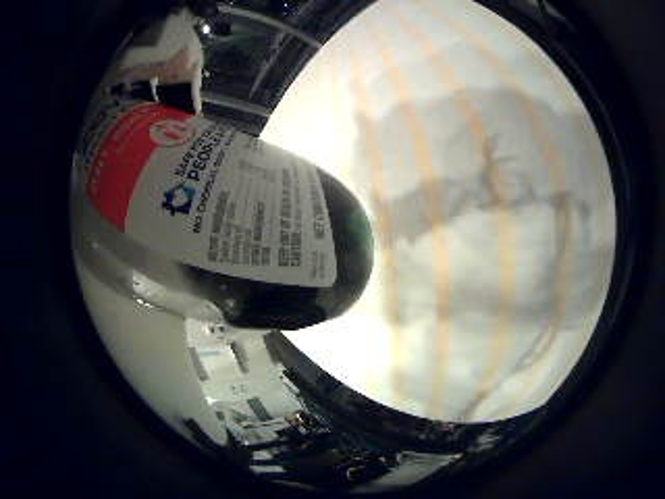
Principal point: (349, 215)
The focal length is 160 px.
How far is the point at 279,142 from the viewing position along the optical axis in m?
0.554

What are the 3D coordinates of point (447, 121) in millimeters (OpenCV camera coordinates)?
(106, -94, 146)

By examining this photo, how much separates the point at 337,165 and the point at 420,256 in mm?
201

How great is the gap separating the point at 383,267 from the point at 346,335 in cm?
16.1

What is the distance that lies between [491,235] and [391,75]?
0.263m

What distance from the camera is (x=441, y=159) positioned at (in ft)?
0.497

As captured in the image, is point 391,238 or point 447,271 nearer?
point 447,271

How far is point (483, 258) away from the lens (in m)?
0.114

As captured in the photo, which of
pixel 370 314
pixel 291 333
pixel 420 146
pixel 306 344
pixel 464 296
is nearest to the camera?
pixel 464 296

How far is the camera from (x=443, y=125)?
0.490ft

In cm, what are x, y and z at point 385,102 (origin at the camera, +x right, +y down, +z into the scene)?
(4.8, -15.6, 20.9)

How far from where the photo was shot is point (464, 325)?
11.1 centimetres

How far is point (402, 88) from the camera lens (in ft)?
0.622

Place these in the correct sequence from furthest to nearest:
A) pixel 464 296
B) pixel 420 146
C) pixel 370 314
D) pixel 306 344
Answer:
pixel 306 344 → pixel 370 314 → pixel 420 146 → pixel 464 296

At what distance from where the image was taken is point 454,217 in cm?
13.9

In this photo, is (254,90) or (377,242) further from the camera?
(254,90)

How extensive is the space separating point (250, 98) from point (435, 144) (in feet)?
14.217

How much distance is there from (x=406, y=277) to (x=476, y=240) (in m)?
0.088

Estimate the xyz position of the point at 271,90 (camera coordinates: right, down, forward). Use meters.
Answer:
(-1.935, -2.693, 2.858)

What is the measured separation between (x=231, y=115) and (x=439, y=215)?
3377 mm

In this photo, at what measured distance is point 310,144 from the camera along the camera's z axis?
0.359 metres

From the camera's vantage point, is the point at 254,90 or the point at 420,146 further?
the point at 254,90

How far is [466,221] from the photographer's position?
0.425 feet
